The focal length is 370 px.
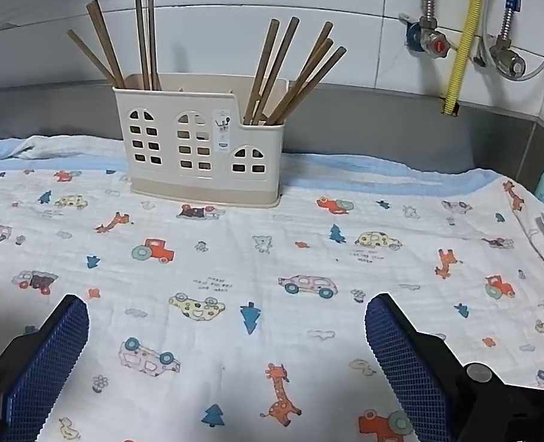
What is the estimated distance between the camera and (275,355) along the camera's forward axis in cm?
28.9

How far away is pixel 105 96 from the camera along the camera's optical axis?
481 millimetres

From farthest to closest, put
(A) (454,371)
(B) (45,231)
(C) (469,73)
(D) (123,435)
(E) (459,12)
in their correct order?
(C) (469,73), (E) (459,12), (B) (45,231), (D) (123,435), (A) (454,371)

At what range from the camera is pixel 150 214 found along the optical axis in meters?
0.421

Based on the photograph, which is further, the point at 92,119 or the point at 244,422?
the point at 92,119

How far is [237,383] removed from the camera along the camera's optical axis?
266 mm

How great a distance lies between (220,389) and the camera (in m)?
0.260

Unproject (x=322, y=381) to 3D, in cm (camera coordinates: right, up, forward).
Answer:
(4.2, -12.7, 27.1)

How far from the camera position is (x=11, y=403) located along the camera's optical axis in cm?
5.7

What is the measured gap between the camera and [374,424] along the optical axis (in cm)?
24.1

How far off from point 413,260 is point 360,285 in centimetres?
7.7

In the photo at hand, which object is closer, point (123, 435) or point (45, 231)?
point (123, 435)

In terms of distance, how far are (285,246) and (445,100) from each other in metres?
0.343

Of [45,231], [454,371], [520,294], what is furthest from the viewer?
[45,231]

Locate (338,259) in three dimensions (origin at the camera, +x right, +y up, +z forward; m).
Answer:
(0.070, -0.041, 0.383)

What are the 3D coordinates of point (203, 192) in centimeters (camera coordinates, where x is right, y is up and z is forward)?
(-8.2, 3.5, 43.7)

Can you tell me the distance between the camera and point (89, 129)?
51.3 centimetres

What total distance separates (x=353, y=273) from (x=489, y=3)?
428 mm

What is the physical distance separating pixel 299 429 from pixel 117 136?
477 mm

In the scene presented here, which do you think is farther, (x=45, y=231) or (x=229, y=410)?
(x=45, y=231)

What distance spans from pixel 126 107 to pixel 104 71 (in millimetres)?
50

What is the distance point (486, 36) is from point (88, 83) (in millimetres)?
602

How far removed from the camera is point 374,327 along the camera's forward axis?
112mm
